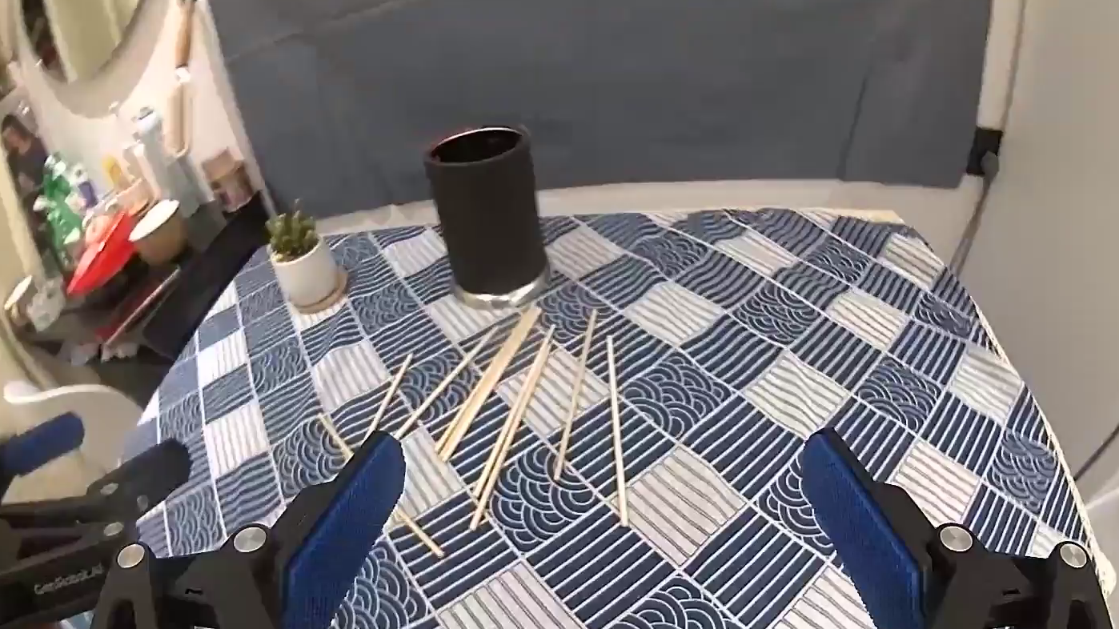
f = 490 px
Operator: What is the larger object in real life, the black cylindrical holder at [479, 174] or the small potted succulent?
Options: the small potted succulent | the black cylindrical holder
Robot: the black cylindrical holder
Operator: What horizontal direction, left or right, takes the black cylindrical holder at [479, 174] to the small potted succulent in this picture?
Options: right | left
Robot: left
